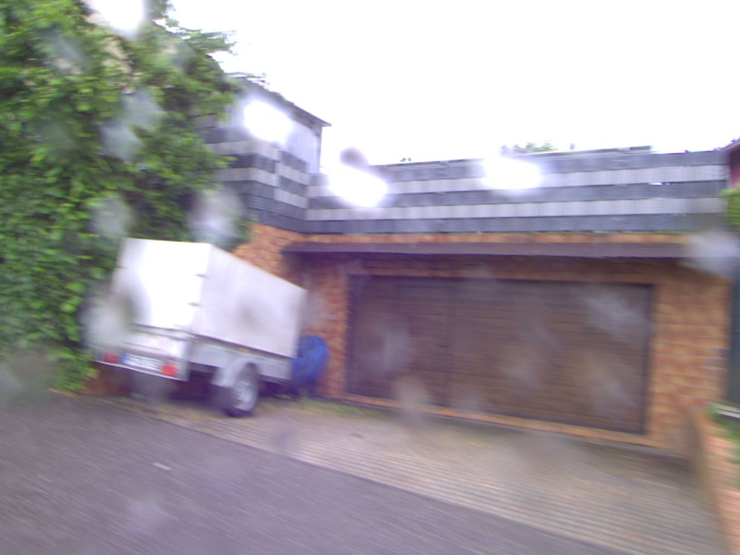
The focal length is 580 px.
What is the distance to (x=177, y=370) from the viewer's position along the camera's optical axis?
5495 mm

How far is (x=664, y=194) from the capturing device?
8.10 m

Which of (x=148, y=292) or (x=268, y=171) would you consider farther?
(x=268, y=171)

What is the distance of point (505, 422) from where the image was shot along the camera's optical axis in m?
8.57

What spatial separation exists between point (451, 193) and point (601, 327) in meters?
2.91

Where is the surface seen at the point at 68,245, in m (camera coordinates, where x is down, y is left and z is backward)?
(-0.31, 3.05, -5.65)

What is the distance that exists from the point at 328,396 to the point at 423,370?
5.44 ft

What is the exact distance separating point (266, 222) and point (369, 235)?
1.77 meters

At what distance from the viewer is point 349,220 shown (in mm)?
9989

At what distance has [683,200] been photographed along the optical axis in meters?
8.00

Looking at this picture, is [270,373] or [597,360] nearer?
[270,373]

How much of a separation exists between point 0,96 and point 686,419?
8.69 meters

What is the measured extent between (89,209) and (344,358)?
5.28 metres

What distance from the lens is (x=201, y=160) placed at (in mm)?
7440

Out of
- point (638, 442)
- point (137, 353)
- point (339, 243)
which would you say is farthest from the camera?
point (339, 243)

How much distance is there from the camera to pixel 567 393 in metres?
8.65

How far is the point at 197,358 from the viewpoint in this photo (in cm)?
560

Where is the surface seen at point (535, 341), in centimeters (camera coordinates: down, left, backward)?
(91, -243, -886)

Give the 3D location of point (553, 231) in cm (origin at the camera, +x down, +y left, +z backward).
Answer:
(-62, -259, -864)

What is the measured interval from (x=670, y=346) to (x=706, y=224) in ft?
5.10

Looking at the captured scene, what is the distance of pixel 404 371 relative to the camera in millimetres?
9701

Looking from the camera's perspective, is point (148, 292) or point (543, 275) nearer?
point (148, 292)

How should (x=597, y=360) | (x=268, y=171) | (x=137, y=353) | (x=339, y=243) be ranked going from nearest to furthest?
1. (x=137, y=353)
2. (x=597, y=360)
3. (x=268, y=171)
4. (x=339, y=243)
